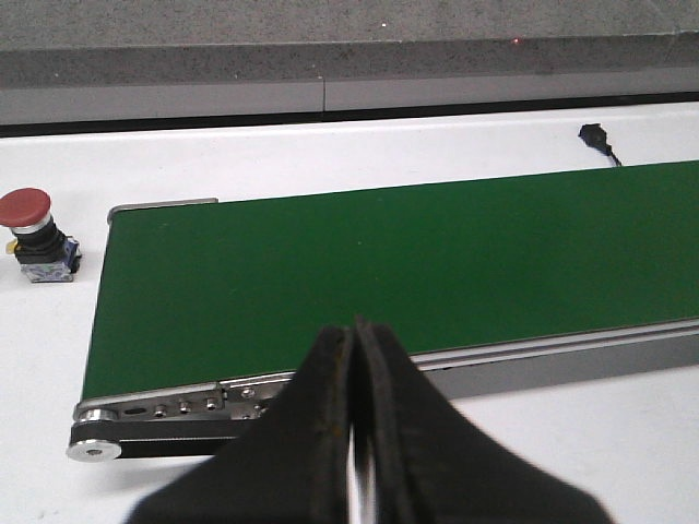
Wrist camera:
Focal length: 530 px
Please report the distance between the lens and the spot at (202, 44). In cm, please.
50.6 cm.

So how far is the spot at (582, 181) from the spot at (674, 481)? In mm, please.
224 mm.

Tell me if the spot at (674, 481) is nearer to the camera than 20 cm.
No.

